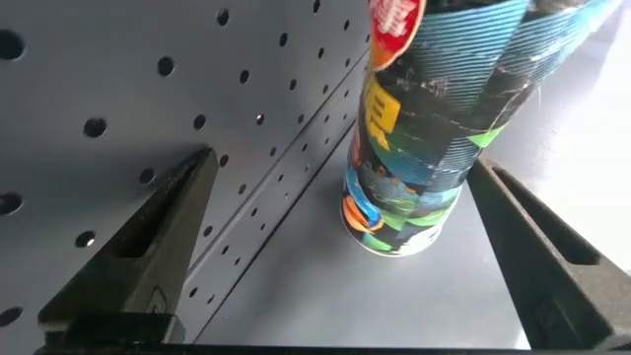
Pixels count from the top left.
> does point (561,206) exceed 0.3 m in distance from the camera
no
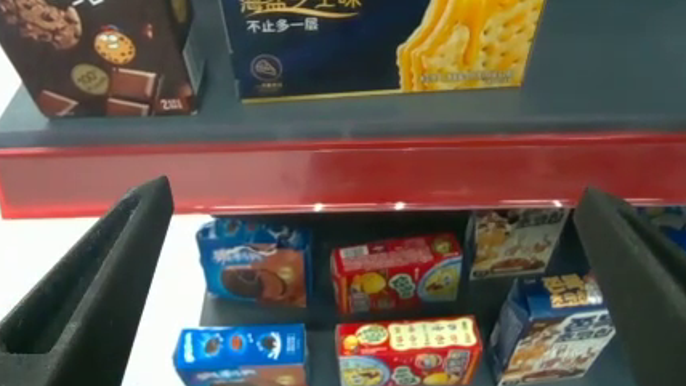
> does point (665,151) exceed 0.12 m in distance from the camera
yes
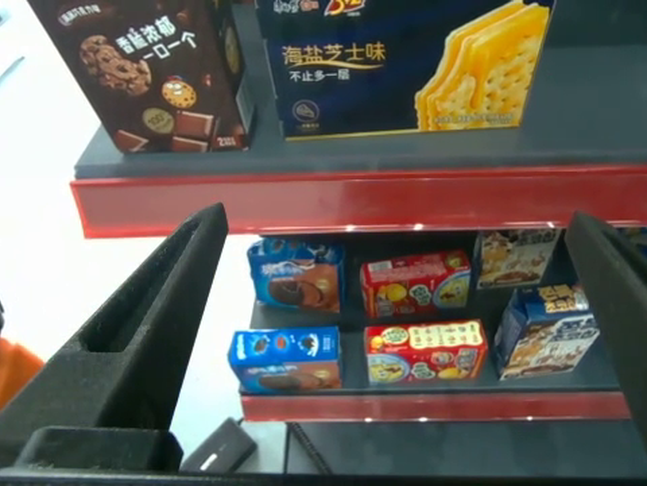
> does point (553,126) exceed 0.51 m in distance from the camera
no
